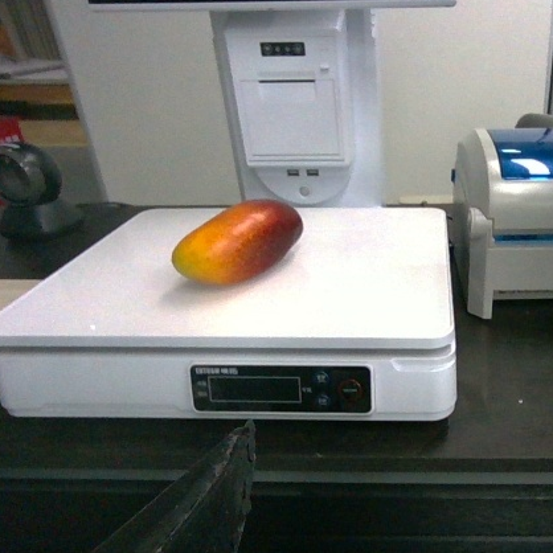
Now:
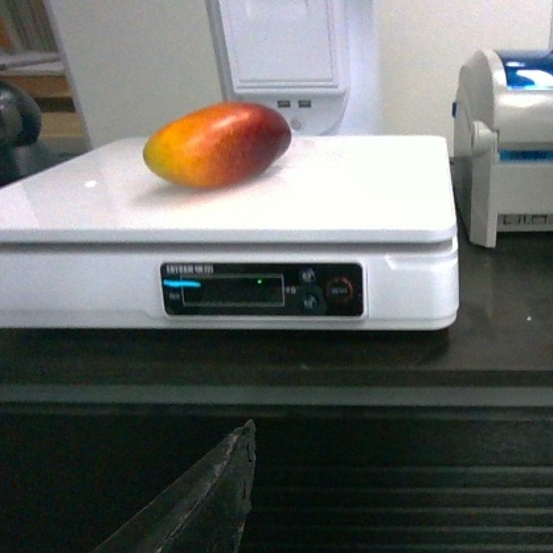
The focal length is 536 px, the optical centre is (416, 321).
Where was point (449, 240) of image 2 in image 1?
[448, 345]
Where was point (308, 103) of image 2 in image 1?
[316, 172]
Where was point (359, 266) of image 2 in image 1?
[367, 369]
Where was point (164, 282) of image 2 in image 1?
[194, 381]
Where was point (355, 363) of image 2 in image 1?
[363, 450]
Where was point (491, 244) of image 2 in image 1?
[487, 316]
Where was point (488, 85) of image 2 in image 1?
[484, 172]
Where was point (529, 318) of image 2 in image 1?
[521, 400]
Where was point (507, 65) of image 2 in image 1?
[501, 152]
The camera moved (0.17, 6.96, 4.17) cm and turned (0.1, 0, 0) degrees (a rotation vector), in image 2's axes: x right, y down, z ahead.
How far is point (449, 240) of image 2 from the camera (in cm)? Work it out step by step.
Same point in image 1: (448, 345)
Lens distortion: small
With the camera's turn undone = (448, 345) rotated by (-0.1, 0, 0) degrees = (448, 346)
Disparity in y = 346 - 240 = 106 px
Pixels from centre = 346 - 321 = 25 px
Depth = (focal length * move down - pixels from centre * move ahead) / disparity = (536 * 6.96 - 25 * 4.17) / 106 = (3730.56 - 104.25) / 106 = 3626.31 / 106 = 34.2 cm
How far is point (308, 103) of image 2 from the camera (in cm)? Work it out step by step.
Same point in image 1: (316, 172)
Lens distortion: small
With the camera's turn undone = (316, 172) rotated by (-0.1, 0, 0) degrees = (316, 173)
Disparity in y = 173 - 103 = 70 px
Pixels from centre = 173 - 321 = -148 px
Depth = (focal length * move down - pixels from centre * move ahead) / disparity = (536 * 6.96 - (-148) * 4.17) / 70 = (3730.56 - (-617.16)) / 70 = 4347.72 / 70 = 62.1 cm
